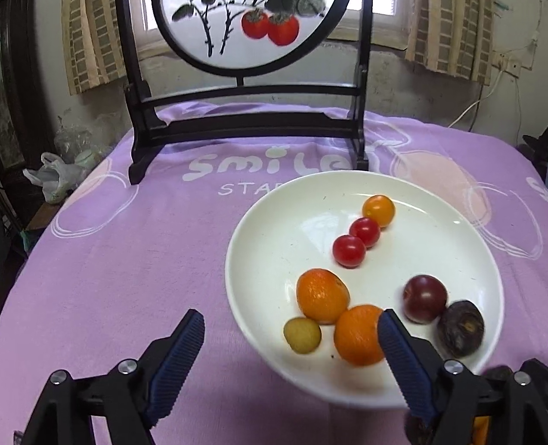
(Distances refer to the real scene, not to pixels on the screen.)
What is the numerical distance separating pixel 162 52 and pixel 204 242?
956 mm

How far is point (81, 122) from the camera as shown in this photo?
996 millimetres

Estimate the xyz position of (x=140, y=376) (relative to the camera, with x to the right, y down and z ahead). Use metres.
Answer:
(-0.044, 0.048, 0.066)

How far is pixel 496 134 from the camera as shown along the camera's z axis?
83.5 centimetres

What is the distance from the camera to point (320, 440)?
133 millimetres

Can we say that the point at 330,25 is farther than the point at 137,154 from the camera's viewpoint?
No

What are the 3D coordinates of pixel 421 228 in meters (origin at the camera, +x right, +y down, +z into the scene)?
(0.165, 0.004, 0.264)

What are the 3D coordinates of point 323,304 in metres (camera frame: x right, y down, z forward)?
(0.034, 0.057, 0.175)

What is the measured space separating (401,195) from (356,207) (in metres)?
0.059

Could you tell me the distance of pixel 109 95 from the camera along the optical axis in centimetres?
91.2

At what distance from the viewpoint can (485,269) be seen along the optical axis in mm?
196

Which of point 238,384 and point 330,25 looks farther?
point 330,25

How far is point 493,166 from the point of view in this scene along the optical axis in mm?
350

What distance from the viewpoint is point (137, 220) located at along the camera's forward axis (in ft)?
0.991

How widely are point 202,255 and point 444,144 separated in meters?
0.435

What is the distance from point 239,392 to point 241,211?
0.628 feet

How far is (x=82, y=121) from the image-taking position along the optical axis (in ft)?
3.256

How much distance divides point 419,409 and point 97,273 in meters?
0.306

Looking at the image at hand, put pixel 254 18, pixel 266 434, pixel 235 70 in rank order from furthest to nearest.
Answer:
pixel 235 70
pixel 254 18
pixel 266 434

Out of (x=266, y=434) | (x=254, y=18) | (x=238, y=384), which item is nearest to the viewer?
(x=266, y=434)

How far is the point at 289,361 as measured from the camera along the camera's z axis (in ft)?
0.530

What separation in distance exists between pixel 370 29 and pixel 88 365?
1.609 feet

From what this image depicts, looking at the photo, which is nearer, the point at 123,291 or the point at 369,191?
the point at 123,291
